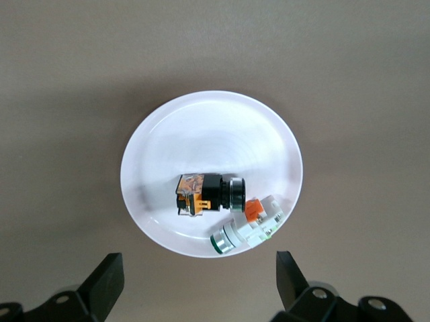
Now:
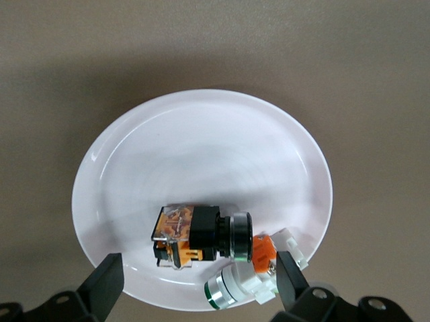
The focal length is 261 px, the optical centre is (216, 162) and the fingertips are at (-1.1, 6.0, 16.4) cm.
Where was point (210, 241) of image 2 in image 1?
[216, 194]
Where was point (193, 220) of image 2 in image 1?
[204, 181]
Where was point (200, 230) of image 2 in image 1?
[209, 187]
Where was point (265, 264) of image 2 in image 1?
[254, 216]
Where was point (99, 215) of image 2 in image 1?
[136, 180]
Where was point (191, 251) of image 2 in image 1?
[202, 201]
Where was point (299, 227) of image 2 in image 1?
[281, 194]
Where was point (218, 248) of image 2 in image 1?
[221, 200]
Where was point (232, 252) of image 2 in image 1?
[231, 204]
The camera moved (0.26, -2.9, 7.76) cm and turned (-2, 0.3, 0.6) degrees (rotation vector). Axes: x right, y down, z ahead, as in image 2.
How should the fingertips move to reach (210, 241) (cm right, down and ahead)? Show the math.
Same point in image 1: (216, 194)
Lens distortion: small
Without the rotation = (216, 194) rotated by (2, -0.3, -0.6) degrees = (215, 185)
Disparity in y = 185 - 241 = -56 px
Pixels from centre = 185 - 162 = 23 px
Depth = (focal length * move down - pixels from centre * move ahead) / disparity = (261 * (-2.9) - 23 * 7.76) / (-56) = (-756.9 - 178.48) / (-56) = -935.38 / (-56) = 16.7 cm
Right of the camera = (x - centre x) * depth / focal length = (210 - 216) * 16.7 / 261 = -0.4 cm
Down from the camera = (y - centre y) * depth / focal length = (241 - 162) * 16.7 / 261 = 5.1 cm
Offset = (right, down, depth) - fingertips = (-0.4, 5.1, 16.7) - (-1.1, 6.0, 16.4) = (0.7, -0.9, 0.3) cm
Would the fingertips close on that exact spot? yes
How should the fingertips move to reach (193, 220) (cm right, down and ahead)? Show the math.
Same point in image 1: (204, 181)
Lens distortion: small
Without the rotation = (204, 181) rotated by (2, -0.3, -0.6) degrees = (203, 172)
Disparity in y = 172 - 220 = -48 px
Pixels from centre = 172 - 162 = 10 px
Depth = (focal length * move down - pixels from centre * move ahead) / disparity = (261 * (-2.9) - 10 * 7.76) / (-48) = (-756.9 - 77.6) / (-48) = -834.5 / (-48) = 17.4 cm
Right of the camera = (x - centre x) * depth / focal length = (193 - 216) * 17.4 / 261 = -1.5 cm
Down from the camera = (y - centre y) * depth / focal length = (220 - 162) * 17.4 / 261 = 3.9 cm
Offset = (right, down, depth) - fingertips = (-1.5, 3.9, 17.4) - (-1.1, 6.0, 16.4) = (-0.4, -2.1, 1.0) cm
Would the fingertips close on that exact spot? no
